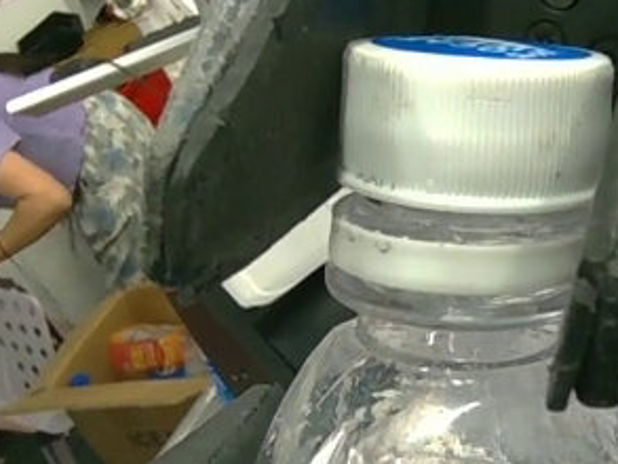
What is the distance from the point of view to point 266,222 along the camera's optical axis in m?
0.106

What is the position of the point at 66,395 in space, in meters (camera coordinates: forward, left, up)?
(1.473, 0.364, -0.253)

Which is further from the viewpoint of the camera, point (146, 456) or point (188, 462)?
point (146, 456)

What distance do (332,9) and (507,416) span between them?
0.160ft

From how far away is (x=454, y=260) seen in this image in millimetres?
94

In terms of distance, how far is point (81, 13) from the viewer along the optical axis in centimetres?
286.4

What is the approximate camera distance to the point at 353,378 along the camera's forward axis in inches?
4.06

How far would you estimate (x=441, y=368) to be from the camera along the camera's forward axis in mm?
98

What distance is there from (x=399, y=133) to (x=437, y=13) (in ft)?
0.202

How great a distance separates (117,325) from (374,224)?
161.7 centimetres

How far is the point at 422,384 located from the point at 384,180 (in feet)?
0.074

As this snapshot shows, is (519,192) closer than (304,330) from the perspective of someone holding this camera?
Yes

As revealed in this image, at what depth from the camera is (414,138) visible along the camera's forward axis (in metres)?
0.092

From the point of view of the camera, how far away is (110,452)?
1.540 m

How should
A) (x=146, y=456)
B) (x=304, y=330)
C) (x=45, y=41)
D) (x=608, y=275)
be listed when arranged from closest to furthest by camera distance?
(x=608, y=275), (x=304, y=330), (x=146, y=456), (x=45, y=41)

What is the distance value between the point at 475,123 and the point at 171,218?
1.19 inches

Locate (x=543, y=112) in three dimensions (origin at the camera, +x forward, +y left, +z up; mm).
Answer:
(90, -23, 12)

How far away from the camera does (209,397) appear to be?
43.51 inches

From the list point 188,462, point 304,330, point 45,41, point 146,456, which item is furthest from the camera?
point 45,41

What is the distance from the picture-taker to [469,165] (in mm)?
90

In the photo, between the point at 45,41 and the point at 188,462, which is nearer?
the point at 188,462

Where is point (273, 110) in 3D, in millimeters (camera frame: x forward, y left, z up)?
(97, 3, 12)
